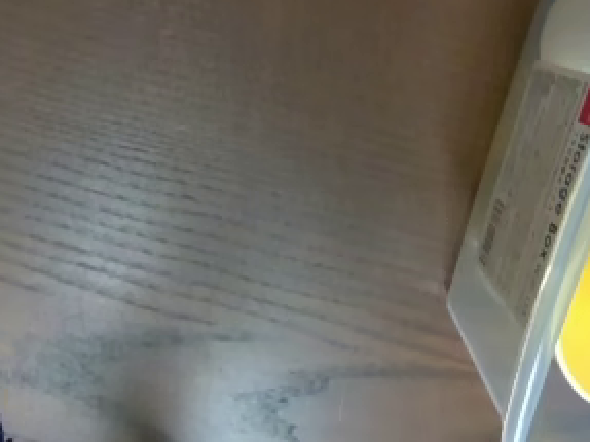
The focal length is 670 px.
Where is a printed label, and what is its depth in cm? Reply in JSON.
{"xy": [564, 97], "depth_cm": 21.7}
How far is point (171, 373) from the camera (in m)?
0.29
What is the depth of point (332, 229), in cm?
28.2
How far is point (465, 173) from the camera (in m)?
0.28
